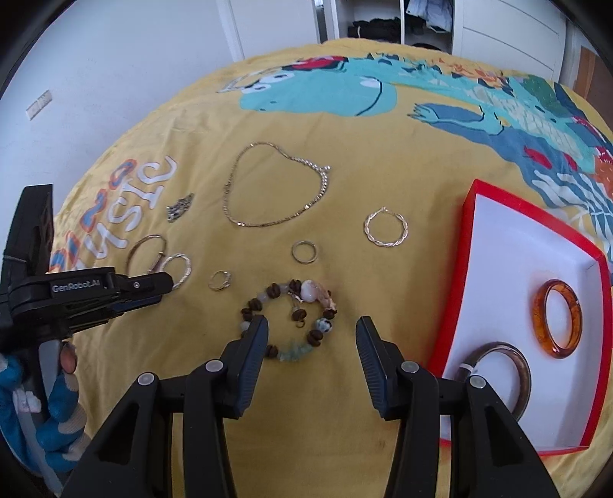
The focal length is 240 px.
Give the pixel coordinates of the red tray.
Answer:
[475,199]

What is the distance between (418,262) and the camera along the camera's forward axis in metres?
0.18

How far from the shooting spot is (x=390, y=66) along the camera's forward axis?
0.44m

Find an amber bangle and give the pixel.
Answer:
(540, 302)

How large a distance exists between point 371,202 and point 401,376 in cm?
17.2

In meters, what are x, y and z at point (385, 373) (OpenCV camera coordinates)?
(0.026, 0.039, 0.073)

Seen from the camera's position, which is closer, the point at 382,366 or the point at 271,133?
the point at 382,366

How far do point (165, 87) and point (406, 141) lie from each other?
6.103ft

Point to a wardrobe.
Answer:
(383,23)

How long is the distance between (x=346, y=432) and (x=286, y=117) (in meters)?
0.39

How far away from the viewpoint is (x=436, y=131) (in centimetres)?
26.1

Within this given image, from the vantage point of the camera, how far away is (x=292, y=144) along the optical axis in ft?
0.89

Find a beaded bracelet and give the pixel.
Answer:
(274, 290)

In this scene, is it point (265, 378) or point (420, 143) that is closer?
point (265, 378)

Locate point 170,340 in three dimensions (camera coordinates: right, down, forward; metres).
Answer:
(-0.119, 0.067, 0.166)

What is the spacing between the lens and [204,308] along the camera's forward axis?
17.9 cm

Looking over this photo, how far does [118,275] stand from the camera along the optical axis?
0.398 ft

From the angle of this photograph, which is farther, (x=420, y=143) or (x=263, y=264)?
(x=420, y=143)

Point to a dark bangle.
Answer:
[523,367]

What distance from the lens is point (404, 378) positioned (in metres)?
0.07

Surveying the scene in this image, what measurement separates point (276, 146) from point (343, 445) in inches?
12.47

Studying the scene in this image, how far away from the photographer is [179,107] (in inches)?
18.92
